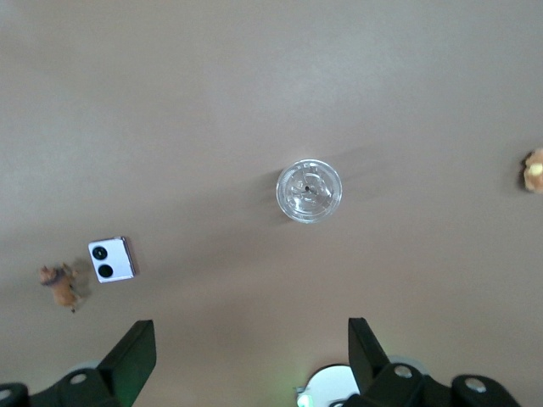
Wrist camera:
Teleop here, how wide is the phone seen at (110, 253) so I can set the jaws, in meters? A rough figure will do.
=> roughly 0.08 m
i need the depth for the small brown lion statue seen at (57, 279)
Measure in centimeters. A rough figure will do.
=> roughly 65 cm
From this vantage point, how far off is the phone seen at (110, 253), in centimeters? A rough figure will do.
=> roughly 66 cm
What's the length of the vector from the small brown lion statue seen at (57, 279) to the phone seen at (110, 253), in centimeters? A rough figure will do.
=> roughly 12 cm
